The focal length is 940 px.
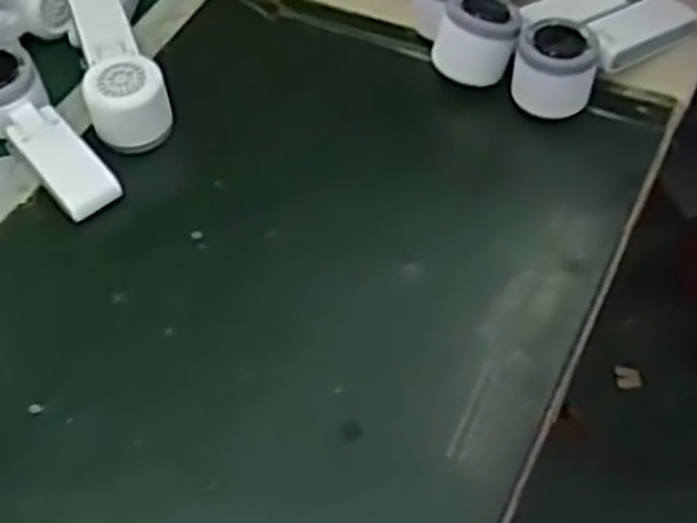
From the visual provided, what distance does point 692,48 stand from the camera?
708 mm

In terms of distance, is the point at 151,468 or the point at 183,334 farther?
the point at 183,334

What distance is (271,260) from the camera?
26.25 inches

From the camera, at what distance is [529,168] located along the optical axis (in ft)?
2.268

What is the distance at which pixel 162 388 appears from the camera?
58.3cm

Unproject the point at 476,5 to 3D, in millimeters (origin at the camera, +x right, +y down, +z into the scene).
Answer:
(94, -188, 685)

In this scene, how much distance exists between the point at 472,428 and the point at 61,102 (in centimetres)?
42.0

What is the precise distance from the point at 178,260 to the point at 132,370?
0.093 m

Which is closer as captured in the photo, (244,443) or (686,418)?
(244,443)

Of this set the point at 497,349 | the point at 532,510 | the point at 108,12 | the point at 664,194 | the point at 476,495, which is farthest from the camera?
the point at 664,194

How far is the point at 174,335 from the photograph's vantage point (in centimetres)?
60.8

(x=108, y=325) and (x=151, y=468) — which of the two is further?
(x=108, y=325)

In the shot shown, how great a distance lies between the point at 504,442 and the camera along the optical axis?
1.784 ft

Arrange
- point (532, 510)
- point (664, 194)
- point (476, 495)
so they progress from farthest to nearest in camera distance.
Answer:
1. point (664, 194)
2. point (532, 510)
3. point (476, 495)

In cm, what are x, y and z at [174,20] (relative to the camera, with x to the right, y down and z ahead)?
(-14.5, -20.1, 78.4)

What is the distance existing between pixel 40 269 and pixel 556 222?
0.357 metres

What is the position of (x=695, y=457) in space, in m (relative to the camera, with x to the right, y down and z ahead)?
(0.487, 0.275, 1.311)

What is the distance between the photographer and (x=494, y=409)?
0.555 meters

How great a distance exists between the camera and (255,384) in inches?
23.29

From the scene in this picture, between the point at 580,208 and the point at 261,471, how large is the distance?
0.928 ft

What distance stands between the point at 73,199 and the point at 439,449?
1.024 feet

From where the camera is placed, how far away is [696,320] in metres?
1.312

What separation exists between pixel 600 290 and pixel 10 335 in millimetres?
384
